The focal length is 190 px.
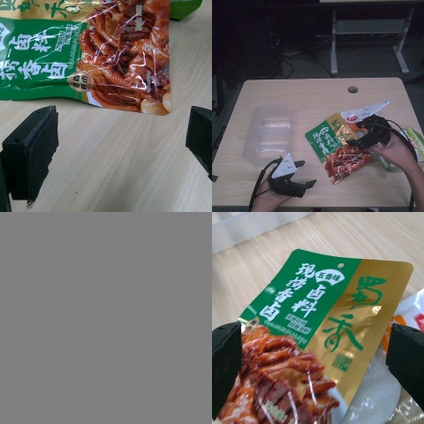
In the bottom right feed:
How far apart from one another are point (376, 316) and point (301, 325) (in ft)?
0.246

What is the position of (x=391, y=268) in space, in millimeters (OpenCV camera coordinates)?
(79, -54, 221)

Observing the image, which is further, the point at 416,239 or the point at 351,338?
the point at 416,239

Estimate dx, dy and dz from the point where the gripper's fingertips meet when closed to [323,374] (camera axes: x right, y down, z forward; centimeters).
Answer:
(0.9, 4.3, 5.9)

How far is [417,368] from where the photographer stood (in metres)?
0.080

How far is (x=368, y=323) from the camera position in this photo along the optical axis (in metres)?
0.191

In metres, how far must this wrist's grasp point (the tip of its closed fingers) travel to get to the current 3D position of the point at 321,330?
0.082

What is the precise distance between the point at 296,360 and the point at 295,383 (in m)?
0.021

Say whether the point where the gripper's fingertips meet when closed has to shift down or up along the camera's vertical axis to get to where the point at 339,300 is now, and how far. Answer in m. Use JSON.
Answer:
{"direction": "up", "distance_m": 0.025}

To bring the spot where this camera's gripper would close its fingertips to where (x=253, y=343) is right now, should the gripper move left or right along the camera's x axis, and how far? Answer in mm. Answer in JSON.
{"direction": "left", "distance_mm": 65}

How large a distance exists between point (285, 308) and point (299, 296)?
24 mm

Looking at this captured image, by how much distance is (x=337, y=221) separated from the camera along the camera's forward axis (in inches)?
12.61

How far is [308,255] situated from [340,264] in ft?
0.171

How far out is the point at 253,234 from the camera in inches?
11.23

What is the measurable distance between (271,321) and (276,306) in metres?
0.021

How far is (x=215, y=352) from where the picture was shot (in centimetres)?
6.3

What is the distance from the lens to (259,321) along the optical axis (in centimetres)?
21.6

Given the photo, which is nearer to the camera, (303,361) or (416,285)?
(303,361)

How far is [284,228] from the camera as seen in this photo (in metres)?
0.309

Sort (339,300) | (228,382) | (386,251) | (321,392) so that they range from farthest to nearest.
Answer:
(386,251), (339,300), (321,392), (228,382)

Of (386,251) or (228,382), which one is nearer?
(228,382)

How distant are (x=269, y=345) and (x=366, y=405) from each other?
105mm

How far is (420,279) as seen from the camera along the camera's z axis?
0.273 meters

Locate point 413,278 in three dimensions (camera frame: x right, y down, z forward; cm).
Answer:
(12.6, -5.3, 27.3)

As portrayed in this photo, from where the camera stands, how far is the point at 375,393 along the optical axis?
16.9cm

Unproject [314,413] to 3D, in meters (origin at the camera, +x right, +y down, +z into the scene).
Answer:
(-0.004, 0.077, 0.156)

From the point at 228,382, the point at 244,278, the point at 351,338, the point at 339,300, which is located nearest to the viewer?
the point at 228,382
